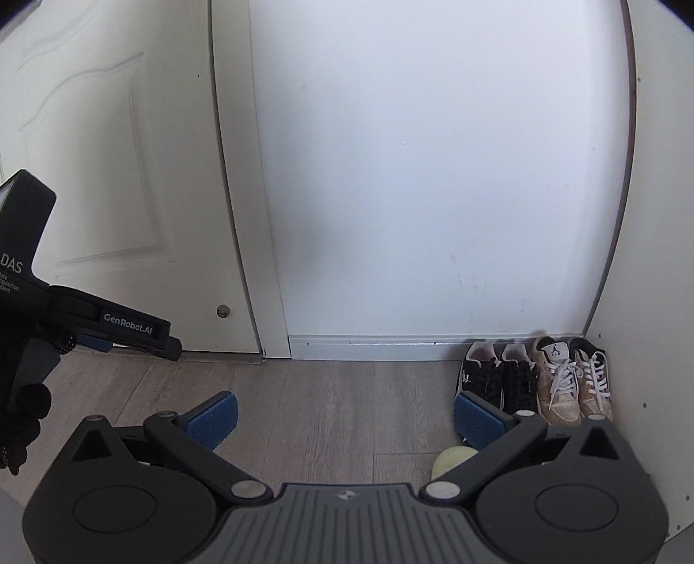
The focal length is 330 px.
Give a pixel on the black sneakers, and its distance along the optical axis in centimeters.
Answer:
[500, 374], 54.9 centimeters

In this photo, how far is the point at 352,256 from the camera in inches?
23.96

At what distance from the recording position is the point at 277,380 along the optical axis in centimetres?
66.8

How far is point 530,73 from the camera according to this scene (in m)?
0.412

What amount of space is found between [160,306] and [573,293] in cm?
94.9

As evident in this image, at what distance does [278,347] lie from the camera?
0.714m

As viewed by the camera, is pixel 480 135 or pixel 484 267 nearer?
pixel 480 135

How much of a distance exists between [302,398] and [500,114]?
64.9 centimetres

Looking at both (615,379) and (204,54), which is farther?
(615,379)

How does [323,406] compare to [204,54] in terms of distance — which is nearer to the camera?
[204,54]

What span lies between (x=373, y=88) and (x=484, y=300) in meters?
0.460

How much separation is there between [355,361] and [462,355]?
24.5cm

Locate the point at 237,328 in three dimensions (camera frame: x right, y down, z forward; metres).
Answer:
(-0.244, 0.100, 0.693)

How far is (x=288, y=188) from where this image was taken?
54.8 cm

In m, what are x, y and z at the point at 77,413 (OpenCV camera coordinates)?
(-0.656, 0.297, 0.541)

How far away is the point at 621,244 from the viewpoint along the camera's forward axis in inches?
20.46

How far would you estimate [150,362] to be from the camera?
71.4cm

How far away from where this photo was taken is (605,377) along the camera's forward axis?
51.6 cm
